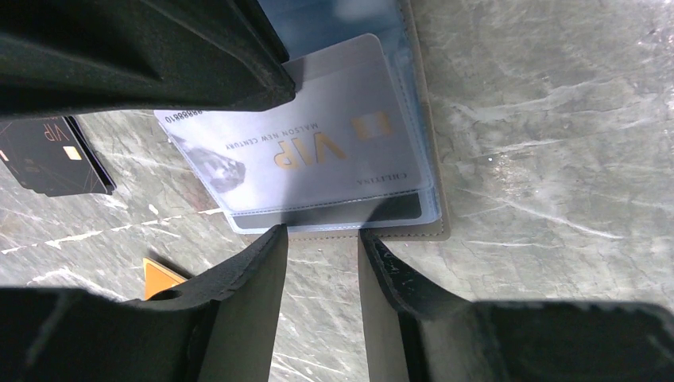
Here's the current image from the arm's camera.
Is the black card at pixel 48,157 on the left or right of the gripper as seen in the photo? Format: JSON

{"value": "left"}

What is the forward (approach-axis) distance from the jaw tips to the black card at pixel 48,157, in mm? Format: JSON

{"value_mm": 67}

